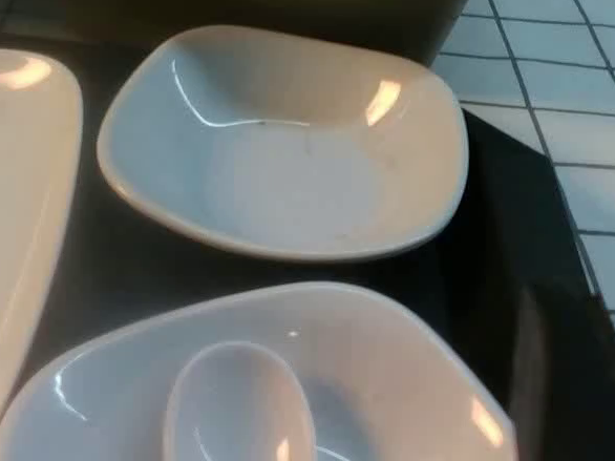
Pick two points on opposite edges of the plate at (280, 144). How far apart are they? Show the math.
Real size: about 12.5 cm
Opposite edges: (107, 113), (464, 182)
Size in pixels = sqrt((464 - 107)^2 + (182 - 113)^2) = 364 px
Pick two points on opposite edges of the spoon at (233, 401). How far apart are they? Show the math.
Real size: about 3.7 cm
Opposite edges: (168, 401), (305, 401)
Size in pixels = 305 - 168 = 137 px
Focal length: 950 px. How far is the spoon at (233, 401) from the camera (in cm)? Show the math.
Distance = focal length * real size / size in pixels = 950 * 3.7 / 137 = 25.7 cm
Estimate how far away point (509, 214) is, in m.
0.312
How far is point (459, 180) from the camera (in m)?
0.317
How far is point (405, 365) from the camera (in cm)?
26.0
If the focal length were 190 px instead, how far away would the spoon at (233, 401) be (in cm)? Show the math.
Distance = focal length * real size / size in pixels = 190 * 3.7 / 137 = 5.1 cm
